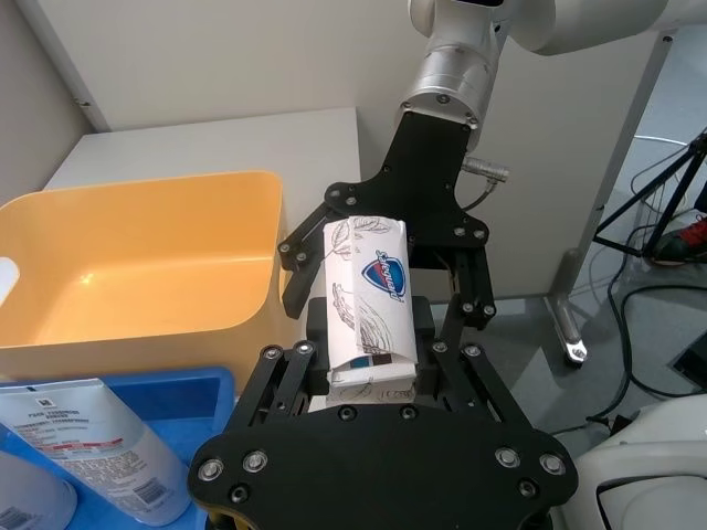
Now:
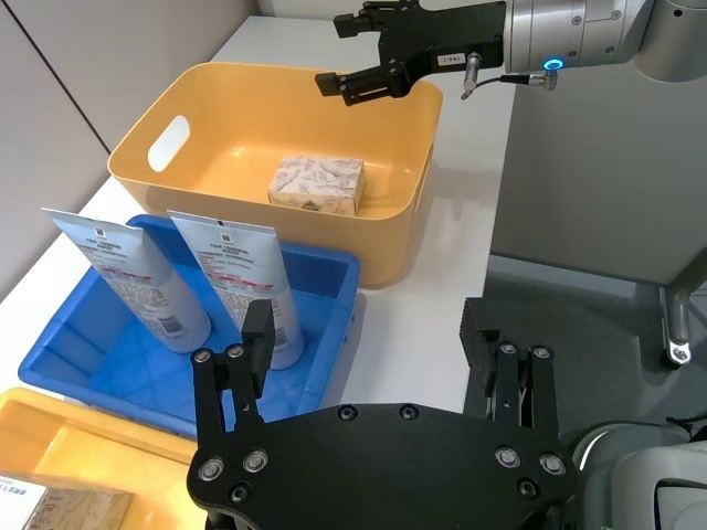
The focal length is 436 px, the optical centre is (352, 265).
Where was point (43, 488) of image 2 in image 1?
out of view
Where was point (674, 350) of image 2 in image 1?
[572, 350]
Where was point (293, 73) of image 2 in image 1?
[123, 190]
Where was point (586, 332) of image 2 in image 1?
[496, 357]
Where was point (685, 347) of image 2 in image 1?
[580, 345]
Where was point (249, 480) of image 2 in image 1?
on the gripper
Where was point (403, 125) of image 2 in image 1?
[254, 217]
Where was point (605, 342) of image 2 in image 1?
[516, 361]
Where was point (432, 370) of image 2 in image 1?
hidden
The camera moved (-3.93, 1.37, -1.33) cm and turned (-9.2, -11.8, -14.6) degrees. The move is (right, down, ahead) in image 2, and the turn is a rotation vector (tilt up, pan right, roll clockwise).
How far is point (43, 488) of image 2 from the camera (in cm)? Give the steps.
Same point in image 1: out of view, so can't triangulate
Depth by eye ≈ 25.0 cm
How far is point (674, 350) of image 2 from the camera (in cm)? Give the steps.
Same point in image 1: (572, 350)
Lens distortion: small
Without the rotation = (572, 350) rotated by (9.2, 11.8, 14.6) degrees = (665, 356)
Parallax in x = 665 - 674 = -9 px, too small to triangulate
Depth by eye ≈ 120.8 cm
